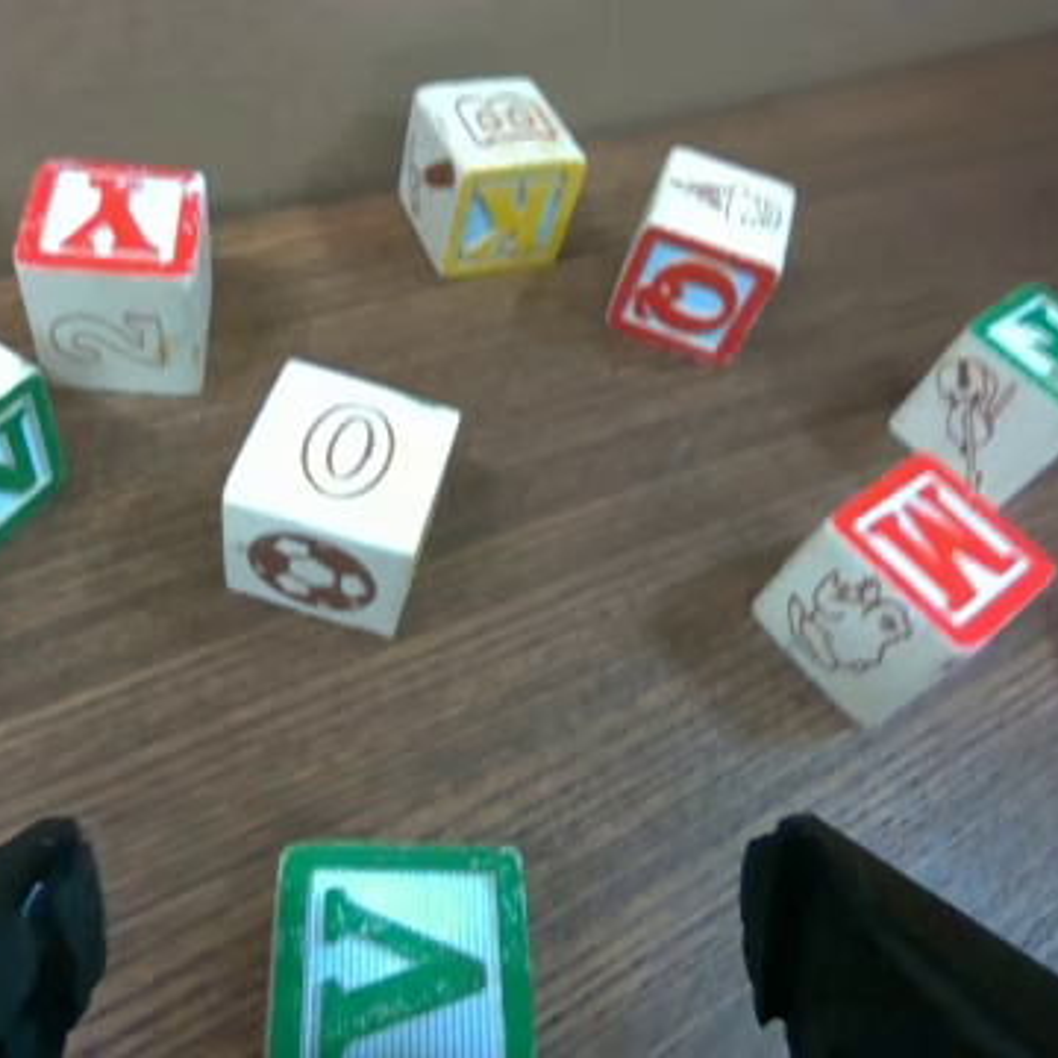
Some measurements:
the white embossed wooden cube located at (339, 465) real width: 3 centimeters.
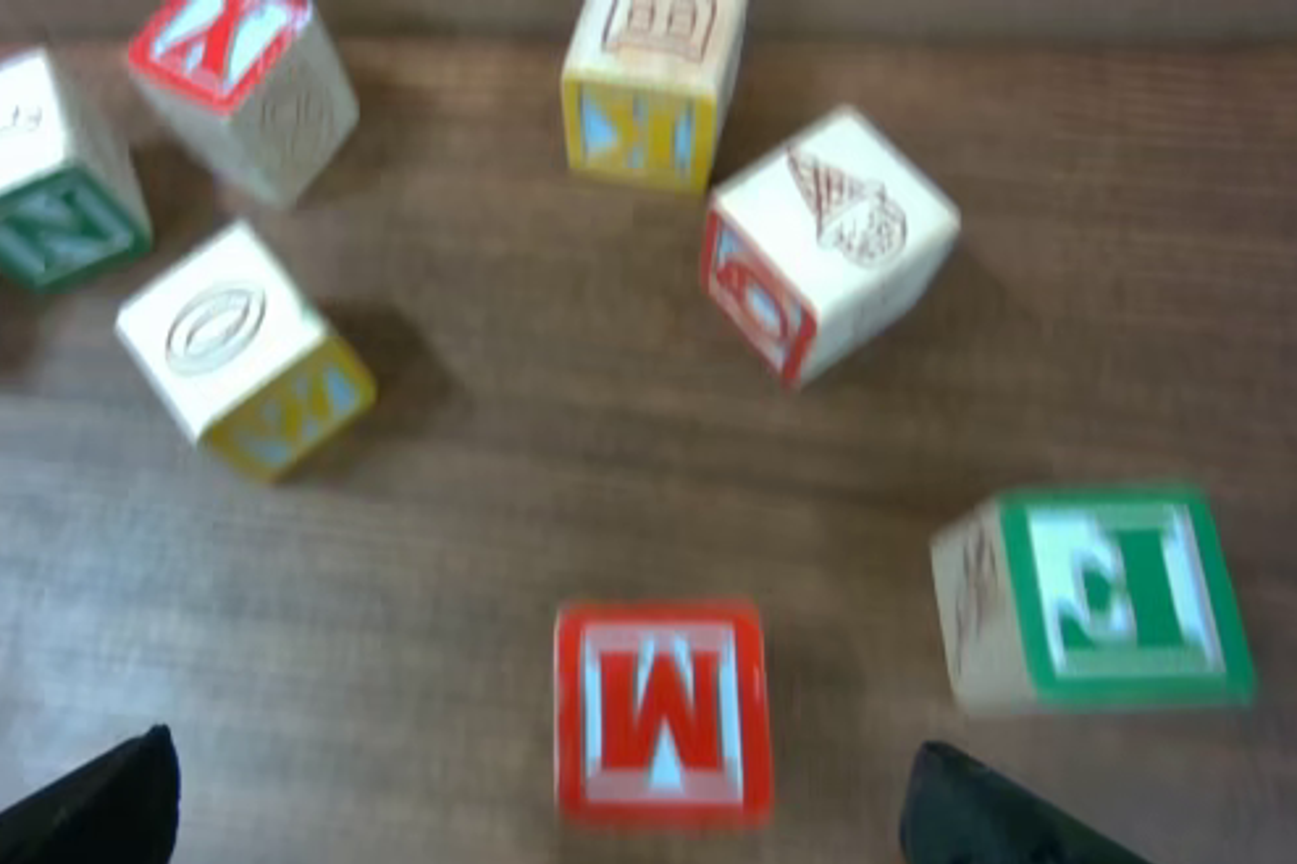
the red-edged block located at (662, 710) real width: 3 centimeters.
